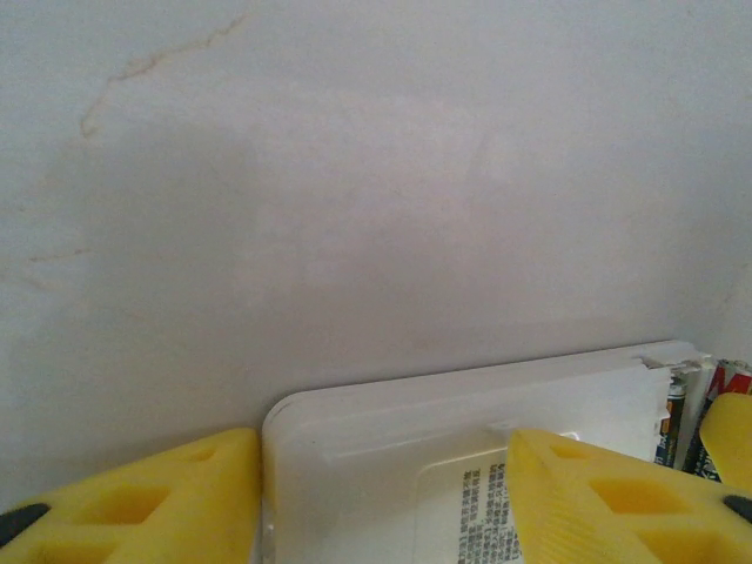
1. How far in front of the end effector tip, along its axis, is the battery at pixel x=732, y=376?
3.2 cm.
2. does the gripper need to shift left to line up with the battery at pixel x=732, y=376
No.
